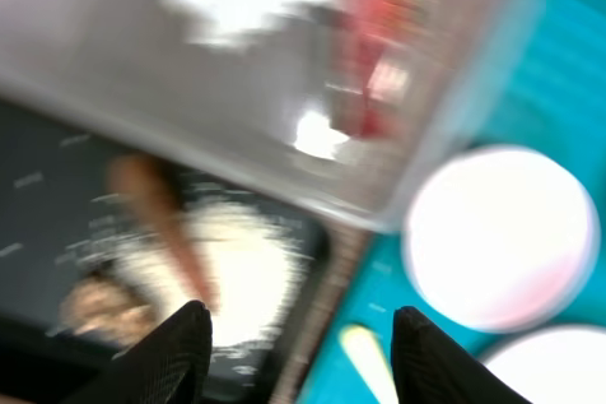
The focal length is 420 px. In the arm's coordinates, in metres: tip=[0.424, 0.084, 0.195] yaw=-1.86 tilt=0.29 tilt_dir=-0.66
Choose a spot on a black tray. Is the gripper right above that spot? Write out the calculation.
Black tray: pixel (0, 173)
Going straight down, the gripper lands at: (272, 171)
Offset right in the picture ≈ -0.180 m
Offset up in the picture ≈ -0.001 m
Picture right, in the arm's axes = (cos(yaw), sin(yaw)) = (cos(-1.86), sin(-1.86)) = (-0.285, -0.958)
Picture up, in the arm's axes = (-sin(yaw), cos(yaw)) = (0.958, -0.285)
Move = offset right × picture right + offset up × picture up = -0.180 × (-0.285, -0.958) + (-0.001) × (0.958, -0.285) = (0.050, 0.173) m
Goal = tip + move = (0.424, 0.084) + (0.050, 0.173) = (0.474, 0.257) m
Length of the move = √(0.050² + 0.173²) = 0.180 m
Lined up (within 0.02 m)? 0.180 ≥ 0.02, so no
